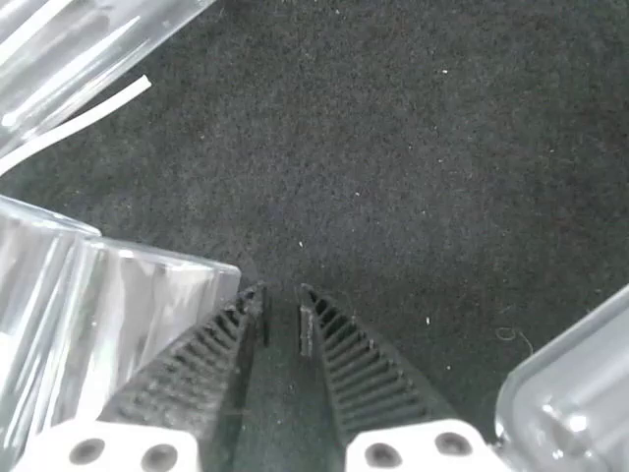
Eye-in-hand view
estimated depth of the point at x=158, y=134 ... 0.15 m.
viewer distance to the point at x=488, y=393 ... 0.13 m.
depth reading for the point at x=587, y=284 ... 0.14 m.
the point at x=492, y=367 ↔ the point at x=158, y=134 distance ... 0.13 m.
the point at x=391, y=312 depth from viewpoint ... 0.14 m.
